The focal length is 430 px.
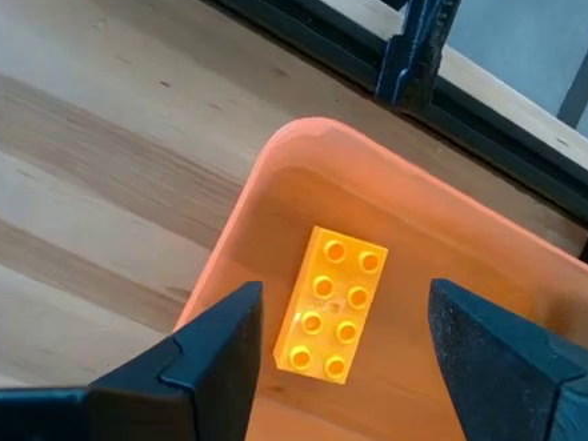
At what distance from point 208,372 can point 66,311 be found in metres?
0.157

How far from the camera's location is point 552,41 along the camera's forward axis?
1.183 m

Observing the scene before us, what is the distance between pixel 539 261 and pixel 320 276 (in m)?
0.095

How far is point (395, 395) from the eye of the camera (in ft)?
0.725

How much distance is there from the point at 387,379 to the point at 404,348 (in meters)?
0.018

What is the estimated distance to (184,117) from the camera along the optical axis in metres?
0.195

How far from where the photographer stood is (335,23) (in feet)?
0.604

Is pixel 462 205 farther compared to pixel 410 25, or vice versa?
pixel 410 25

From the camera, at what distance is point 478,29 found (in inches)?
44.93

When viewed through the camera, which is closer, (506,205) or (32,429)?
(32,429)

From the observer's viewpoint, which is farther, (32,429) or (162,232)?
(162,232)

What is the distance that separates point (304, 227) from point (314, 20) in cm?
9.2

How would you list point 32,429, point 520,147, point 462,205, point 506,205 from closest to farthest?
point 32,429, point 462,205, point 520,147, point 506,205

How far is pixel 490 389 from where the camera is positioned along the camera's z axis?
0.075m

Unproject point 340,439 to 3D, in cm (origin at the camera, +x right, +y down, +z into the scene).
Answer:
(2.4, 11.2, 21.8)

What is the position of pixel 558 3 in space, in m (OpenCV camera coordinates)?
(0.743, -0.612, 1.181)

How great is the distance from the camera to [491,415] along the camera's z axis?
2.96 inches

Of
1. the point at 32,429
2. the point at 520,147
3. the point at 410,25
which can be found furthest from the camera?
the point at 520,147

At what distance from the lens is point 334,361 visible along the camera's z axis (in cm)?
18.7

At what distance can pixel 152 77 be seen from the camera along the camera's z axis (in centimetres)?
19.2

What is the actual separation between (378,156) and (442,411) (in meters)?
0.155

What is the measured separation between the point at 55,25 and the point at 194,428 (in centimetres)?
18.7

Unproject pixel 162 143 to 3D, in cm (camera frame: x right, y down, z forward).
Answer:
(-5.9, -3.4, 19.5)
